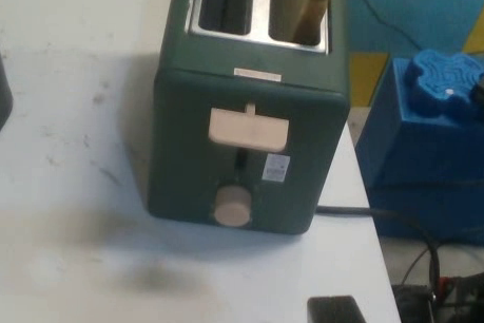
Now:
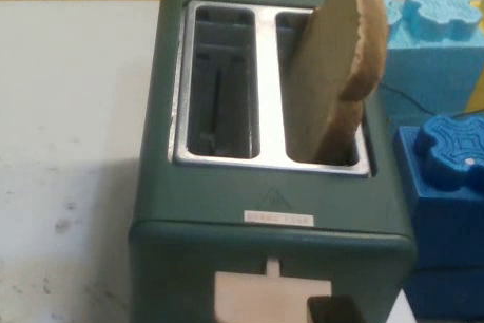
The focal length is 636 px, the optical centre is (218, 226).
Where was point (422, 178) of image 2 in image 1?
[407, 105]
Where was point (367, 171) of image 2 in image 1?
[325, 50]
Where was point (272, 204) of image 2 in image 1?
[254, 65]
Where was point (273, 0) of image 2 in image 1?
out of view
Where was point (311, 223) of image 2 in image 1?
[279, 79]
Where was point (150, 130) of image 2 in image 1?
[173, 11]
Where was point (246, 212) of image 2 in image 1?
[235, 69]
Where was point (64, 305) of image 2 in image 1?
[99, 155]
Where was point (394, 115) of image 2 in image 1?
[394, 52]
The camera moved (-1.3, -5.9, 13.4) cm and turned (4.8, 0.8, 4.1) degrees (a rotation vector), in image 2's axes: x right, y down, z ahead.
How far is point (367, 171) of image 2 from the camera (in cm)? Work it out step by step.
In image 1: (325, 50)
Lens distortion: small
Corrected for the turn = (325, 50) rotated by (-4.8, -0.8, -4.1) degrees = (303, 100)
Shift in y = 100 - 171 = -71 px
Pixels from centre = 100 - 226 = -126 px
Depth = (focal length * move down - pixels from centre * move ahead) / shift = (636 * (-5.9) - (-126) * 13.4) / (-71) = (-3752.4 - (-1688.4)) / (-71) = -2064 / (-71) = 29.1 cm
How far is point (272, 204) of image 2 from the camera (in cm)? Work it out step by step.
In image 1: (254, 65)
Lens distortion: small
Corrected for the turn = (254, 65) rotated by (-4.8, -0.8, -4.1) degrees = (235, 119)
Shift in y = 119 - 204 = -85 px
Pixels from centre = 119 - 226 = -107 px
Depth = (focal length * move down - pixels from centre * move ahead) / shift = (636 * (-5.9) - (-107) * 13.4) / (-85) = (-3752.4 - (-1433.8)) / (-85) = -2318.6 / (-85) = 27.3 cm
